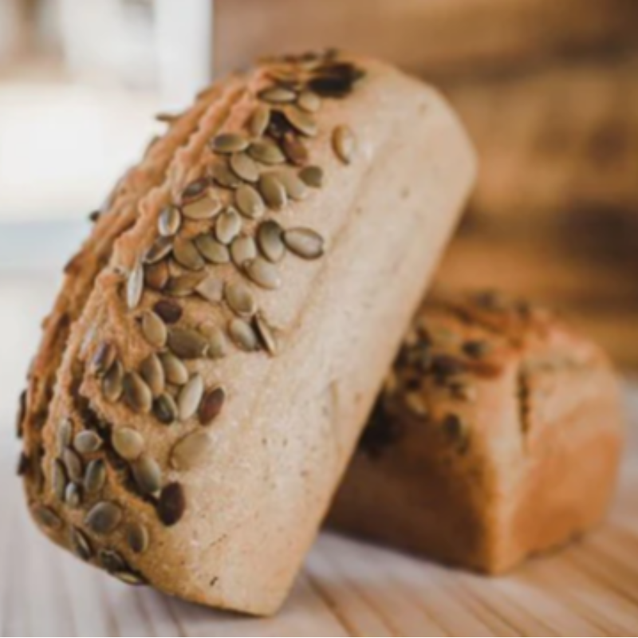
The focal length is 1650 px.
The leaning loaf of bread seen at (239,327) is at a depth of 51 cm.
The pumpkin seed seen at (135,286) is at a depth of 51 cm.
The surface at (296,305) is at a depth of 53 cm.
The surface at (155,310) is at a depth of 51 cm.
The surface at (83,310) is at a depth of 53 cm.
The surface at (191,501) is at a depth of 50 cm.
